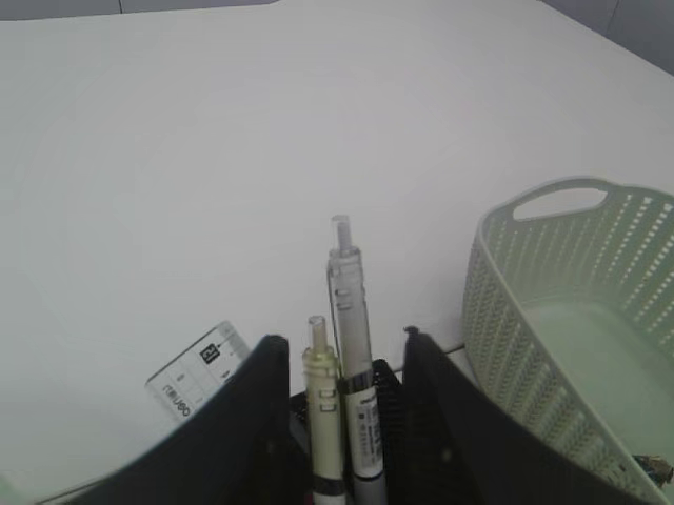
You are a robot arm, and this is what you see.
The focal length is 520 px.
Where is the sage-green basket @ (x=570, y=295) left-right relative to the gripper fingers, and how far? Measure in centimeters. 15.7 to the right
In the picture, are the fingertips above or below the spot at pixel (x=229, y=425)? above
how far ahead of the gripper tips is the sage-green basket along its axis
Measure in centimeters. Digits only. 22.3
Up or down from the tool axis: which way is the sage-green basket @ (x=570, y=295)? down
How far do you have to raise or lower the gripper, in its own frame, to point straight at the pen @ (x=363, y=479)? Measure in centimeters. 6.3 down
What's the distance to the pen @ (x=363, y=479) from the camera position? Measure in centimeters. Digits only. 17.1
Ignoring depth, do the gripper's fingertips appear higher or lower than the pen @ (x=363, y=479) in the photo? higher
